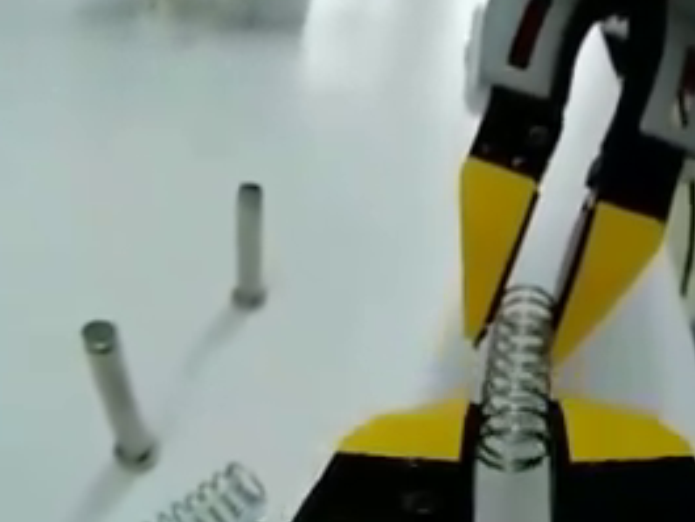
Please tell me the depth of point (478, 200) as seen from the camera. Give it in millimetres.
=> about 140 mm
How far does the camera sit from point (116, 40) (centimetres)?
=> about 59.1 cm
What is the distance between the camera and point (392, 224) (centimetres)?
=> about 33.4 cm
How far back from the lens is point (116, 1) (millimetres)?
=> about 762 mm
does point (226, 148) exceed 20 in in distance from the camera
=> no
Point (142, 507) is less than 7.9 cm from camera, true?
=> no
